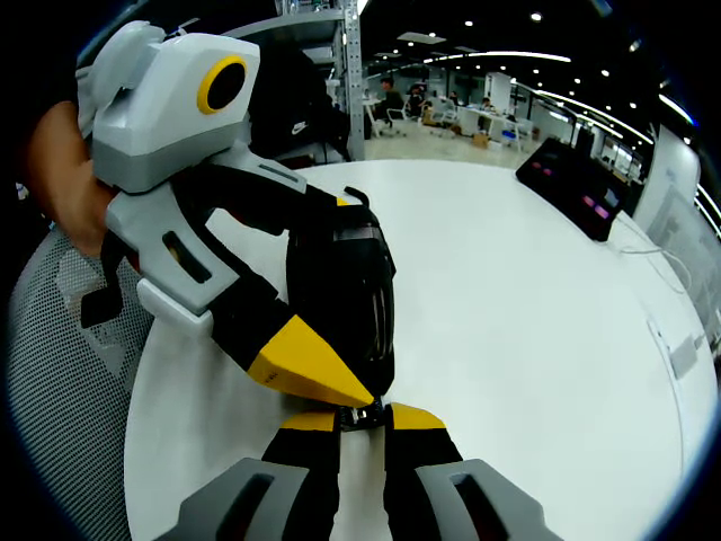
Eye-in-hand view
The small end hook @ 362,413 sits 4.6 inches from the camera.
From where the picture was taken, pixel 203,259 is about 2.9 inches away.
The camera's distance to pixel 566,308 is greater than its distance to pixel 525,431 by 2.4 inches.
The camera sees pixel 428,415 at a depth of 3.5 inches.
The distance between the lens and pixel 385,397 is 5.1 inches.
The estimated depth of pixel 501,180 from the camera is 14.1 inches.
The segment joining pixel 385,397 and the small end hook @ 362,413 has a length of 0.8 inches.
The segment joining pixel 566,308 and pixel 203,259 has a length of 10.5 inches.
